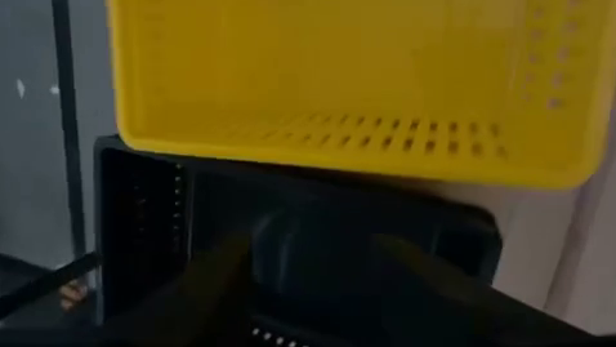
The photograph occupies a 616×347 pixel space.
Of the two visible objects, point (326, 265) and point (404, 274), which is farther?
point (326, 265)

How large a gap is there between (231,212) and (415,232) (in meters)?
0.107

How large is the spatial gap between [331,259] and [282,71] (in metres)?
0.106

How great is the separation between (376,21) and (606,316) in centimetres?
18.8

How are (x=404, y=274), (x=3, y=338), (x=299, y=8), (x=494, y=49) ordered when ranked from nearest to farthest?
(x=3, y=338)
(x=404, y=274)
(x=494, y=49)
(x=299, y=8)

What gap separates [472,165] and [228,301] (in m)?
0.088

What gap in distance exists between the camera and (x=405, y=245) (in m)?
0.096

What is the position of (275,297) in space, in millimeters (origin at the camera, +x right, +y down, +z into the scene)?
(-20, 74, 248)

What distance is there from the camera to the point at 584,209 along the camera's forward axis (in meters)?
0.211

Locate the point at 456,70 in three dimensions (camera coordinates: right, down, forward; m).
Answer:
(0.069, -0.048, 0.198)

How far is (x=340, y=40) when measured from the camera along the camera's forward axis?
0.696ft

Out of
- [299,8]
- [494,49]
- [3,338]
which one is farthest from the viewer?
[299,8]

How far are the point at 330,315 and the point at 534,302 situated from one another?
0.357 ft

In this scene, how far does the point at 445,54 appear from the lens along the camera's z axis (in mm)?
200

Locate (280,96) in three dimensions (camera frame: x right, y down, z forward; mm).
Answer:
(-15, -41, 223)

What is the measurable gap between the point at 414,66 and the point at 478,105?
0.114ft

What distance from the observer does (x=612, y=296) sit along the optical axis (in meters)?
0.214

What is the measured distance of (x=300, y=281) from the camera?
0.244 meters

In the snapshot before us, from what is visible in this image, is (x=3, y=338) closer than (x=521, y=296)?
Yes

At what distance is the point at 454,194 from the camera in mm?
227

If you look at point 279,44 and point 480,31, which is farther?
point 279,44

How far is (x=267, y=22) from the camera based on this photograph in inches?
8.72

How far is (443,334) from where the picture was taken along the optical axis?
0.072 metres
